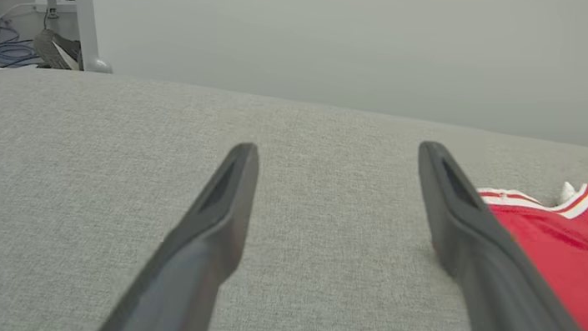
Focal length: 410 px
**Which one is closer up, point x=403, y=287 or point x=237, y=12?**
point x=403, y=287

**Which is more close to camera, point x=452, y=102 or point x=225, y=117?**
point x=225, y=117

**What's the depth of point x=11, y=117 in this frame?**
14.2 inches

**Tell me which of point x=334, y=27 and point x=475, y=242 sits nearer to the lens.**
point x=475, y=242

**I'd like to know the distance between point x=334, y=27 and point x=225, y=117.**
12.7 inches

**How far is point x=452, y=102 located from point x=237, y=12?**
15.5 inches

